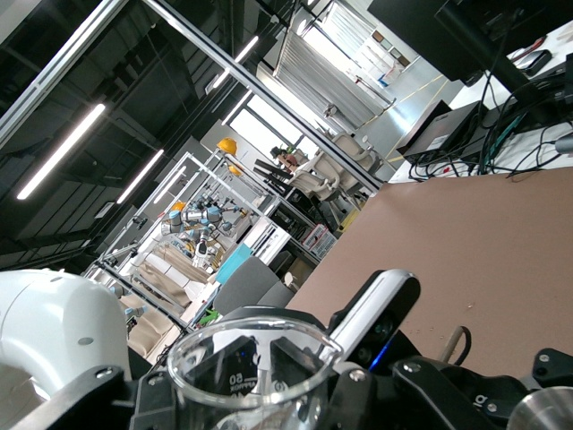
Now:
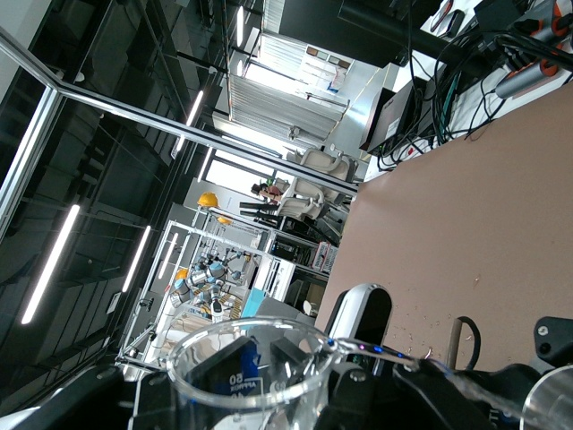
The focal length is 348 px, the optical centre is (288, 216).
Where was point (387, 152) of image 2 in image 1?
[423, 163]
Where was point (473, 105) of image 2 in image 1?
[526, 148]
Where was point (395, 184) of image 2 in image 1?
[419, 196]
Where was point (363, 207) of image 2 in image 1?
[379, 206]
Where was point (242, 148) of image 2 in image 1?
[283, 105]
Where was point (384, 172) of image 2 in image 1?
[413, 180]
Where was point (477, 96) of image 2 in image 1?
[534, 141]
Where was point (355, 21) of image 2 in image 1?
[449, 27]
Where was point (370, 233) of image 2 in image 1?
[378, 231]
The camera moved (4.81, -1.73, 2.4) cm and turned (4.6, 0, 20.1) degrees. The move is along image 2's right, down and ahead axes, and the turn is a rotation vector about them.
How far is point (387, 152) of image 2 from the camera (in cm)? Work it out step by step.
In image 1: (423, 163)
Lens distortion: small
With the camera's turn undone = (423, 163) rotated by (-4.6, 0, -20.1) degrees = (400, 148)
Disparity in x = 400 - 387 = 13 px
Pixels from centre = 400 - 288 = 112 px
Depth = (focal length × move right - pixels from centre × move ahead) / disparity = (348 × 4.81 - 112 × 2.4) / 13 = (1673.88 - 268.8) / 13 = 1405.08 / 13 = 108.1 cm
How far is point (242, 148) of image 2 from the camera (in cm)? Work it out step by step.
In image 1: (283, 105)
Lens distortion: small
With the camera's turn undone = (283, 105) rotated by (-4.6, 0, -20.1) degrees = (251, 143)
Disparity in x = 251 - 242 = 9 px, too small to triangulate
Depth by eye ≈ 130.0 cm
